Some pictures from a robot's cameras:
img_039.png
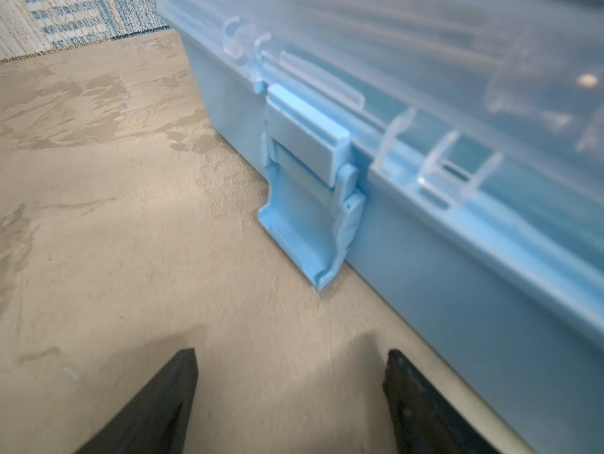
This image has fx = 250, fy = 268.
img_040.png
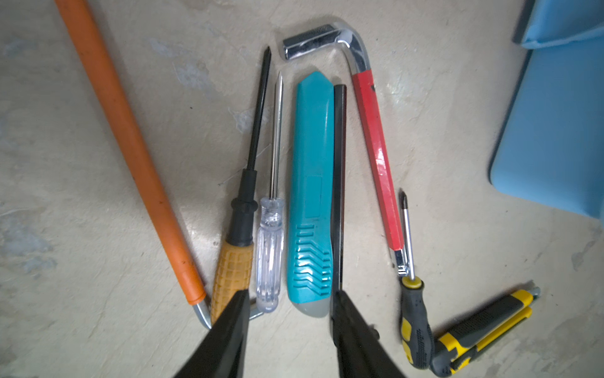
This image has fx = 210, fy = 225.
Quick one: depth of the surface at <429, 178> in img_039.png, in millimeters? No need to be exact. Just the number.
60

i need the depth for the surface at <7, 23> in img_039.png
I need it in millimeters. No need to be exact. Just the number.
256

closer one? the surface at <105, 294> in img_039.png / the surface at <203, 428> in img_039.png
surface at <203, 428> in img_039.png

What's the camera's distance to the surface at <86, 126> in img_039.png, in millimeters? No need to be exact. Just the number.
188

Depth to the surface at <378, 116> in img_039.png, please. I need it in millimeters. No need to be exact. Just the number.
66

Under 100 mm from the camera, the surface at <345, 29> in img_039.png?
Yes

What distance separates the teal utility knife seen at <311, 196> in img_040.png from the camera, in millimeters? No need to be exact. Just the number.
135

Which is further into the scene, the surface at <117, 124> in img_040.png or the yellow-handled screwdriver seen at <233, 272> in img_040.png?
yellow-handled screwdriver seen at <233, 272> in img_040.png

